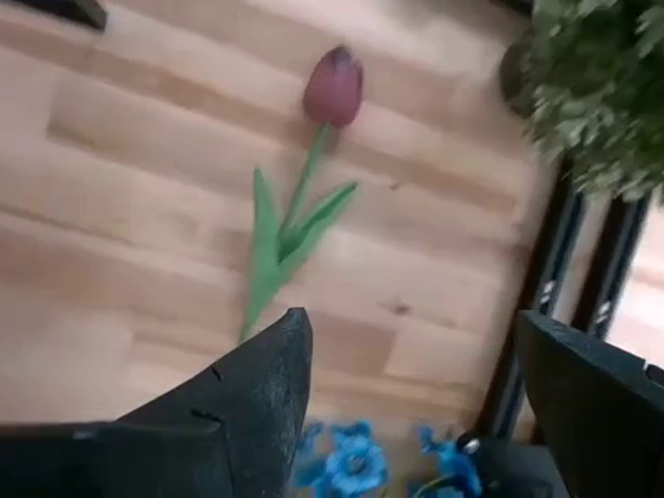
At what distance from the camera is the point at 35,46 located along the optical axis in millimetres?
268

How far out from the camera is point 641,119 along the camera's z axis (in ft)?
0.545

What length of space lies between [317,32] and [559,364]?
0.271m

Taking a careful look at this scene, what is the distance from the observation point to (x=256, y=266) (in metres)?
0.302

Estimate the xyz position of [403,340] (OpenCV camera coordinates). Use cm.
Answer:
(5.4, 6.8, 32.9)

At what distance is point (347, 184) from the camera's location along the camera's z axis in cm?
30.7

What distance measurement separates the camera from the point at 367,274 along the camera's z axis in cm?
31.8

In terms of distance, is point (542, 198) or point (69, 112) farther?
point (542, 198)

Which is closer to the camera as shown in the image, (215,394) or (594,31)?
(215,394)

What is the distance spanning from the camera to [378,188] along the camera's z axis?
12.27 inches

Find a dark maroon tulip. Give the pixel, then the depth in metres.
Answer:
(335, 87), 0.272 metres

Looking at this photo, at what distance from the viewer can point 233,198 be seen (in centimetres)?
29.6

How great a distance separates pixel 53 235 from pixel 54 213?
1.3 cm

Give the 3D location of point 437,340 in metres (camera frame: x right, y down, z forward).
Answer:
(0.081, 0.070, 0.334)

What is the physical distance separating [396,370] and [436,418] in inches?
2.15

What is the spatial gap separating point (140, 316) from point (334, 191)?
0.484 feet

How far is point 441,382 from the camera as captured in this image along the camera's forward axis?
0.339m

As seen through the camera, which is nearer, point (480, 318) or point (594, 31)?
point (594, 31)
